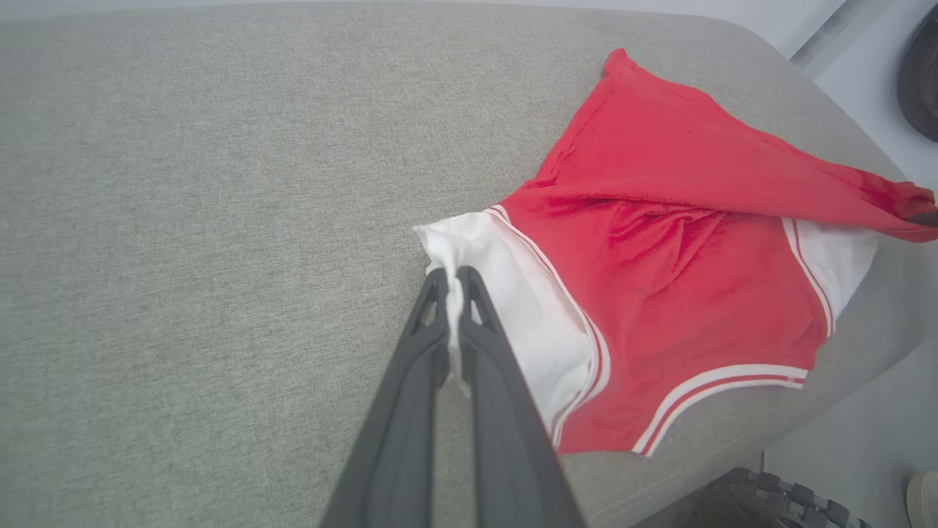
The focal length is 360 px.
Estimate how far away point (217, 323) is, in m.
0.19
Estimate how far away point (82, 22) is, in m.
0.30
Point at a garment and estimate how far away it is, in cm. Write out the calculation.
Location: (672, 259)
Opposite edges: (569, 125), (802, 384)
Apparent size = √((802 - 569)² + (384 - 125)²) = 348 px
Physical size ≈ 25.7 cm
Depth = focal length · physical size / apparent size = 360 · 25.7 / 348 = 26.6 cm
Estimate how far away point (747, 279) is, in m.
0.27
